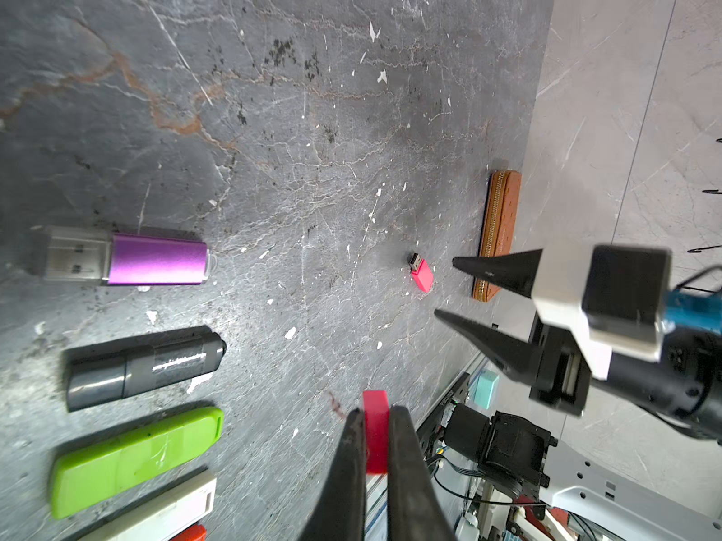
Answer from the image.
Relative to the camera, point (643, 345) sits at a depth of 118 mm.
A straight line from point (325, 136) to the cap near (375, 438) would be 148 mm long.
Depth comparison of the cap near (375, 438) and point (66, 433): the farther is point (66, 433).
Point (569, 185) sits 599 mm from the camera.
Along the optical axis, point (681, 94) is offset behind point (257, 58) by 343 mm.
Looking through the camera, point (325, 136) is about 175 mm away.
